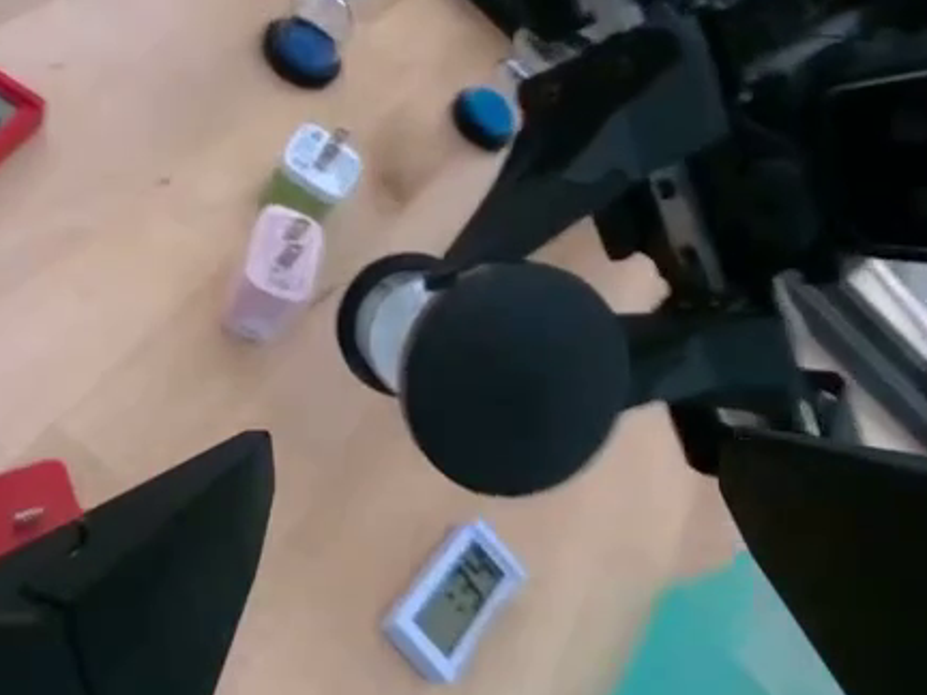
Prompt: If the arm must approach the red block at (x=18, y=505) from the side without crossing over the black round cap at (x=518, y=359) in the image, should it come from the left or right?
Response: left

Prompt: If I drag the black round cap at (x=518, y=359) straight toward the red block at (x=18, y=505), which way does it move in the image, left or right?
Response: left

